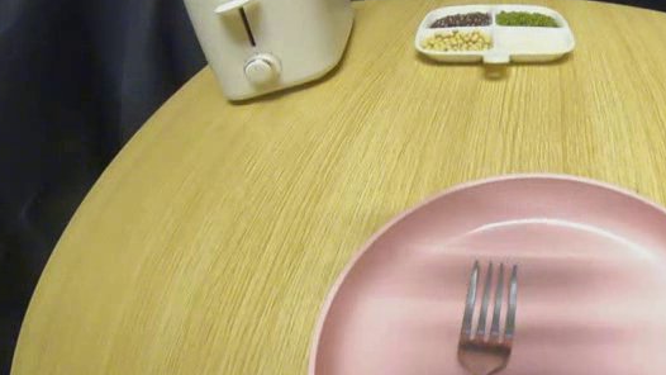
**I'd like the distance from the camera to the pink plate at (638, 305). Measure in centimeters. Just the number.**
15.2

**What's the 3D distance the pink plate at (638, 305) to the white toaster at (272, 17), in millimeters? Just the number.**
377

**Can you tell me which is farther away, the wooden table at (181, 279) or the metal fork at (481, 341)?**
wooden table

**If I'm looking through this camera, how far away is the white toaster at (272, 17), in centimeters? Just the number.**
34.9

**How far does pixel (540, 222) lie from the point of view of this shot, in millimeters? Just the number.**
204

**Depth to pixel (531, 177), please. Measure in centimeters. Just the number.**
20.1

